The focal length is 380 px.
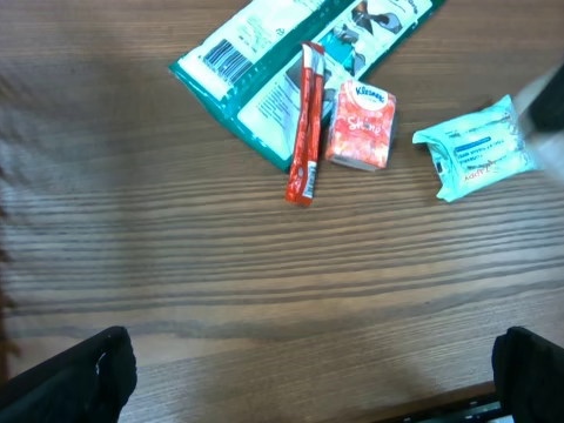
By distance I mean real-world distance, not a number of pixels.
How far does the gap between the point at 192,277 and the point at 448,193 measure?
247mm

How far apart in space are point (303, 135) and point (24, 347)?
28.4cm

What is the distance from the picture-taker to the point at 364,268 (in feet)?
1.152

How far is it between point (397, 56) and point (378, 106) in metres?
0.084

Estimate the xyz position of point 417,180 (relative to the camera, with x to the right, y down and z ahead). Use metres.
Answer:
(0.135, -0.031, 0.368)

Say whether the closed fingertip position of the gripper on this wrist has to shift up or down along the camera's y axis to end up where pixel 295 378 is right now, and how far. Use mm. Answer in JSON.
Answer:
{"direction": "down", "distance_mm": 112}

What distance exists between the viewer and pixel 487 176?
0.345m

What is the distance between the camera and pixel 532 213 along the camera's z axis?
37.3cm

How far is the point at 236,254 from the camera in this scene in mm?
344

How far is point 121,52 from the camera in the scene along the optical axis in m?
0.363

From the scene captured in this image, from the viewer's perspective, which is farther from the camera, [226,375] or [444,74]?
[444,74]

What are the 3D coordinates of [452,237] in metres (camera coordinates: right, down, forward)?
(0.170, 0.026, 0.363)

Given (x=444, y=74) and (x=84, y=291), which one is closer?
(x=84, y=291)

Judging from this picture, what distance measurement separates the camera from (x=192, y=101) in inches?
14.21

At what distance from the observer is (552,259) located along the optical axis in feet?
1.207

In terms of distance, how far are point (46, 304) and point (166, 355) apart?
0.342 feet

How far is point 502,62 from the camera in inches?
15.60

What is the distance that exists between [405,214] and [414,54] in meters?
0.171

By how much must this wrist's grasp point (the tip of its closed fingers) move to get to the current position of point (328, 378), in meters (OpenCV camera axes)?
(0.033, 0.114, 0.239)

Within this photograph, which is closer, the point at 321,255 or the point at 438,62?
the point at 321,255

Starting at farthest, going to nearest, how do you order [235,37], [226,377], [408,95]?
[408,95]
[235,37]
[226,377]

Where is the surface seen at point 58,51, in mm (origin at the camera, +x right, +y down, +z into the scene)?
(-198, -143, 358)

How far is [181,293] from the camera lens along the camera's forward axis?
335mm

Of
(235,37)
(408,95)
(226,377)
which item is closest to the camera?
(226,377)

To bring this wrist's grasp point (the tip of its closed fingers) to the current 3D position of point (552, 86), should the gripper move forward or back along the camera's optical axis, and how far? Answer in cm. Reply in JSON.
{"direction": "forward", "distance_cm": 8.3}

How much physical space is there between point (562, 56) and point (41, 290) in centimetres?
57.5

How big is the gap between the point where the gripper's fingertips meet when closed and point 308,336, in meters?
0.256
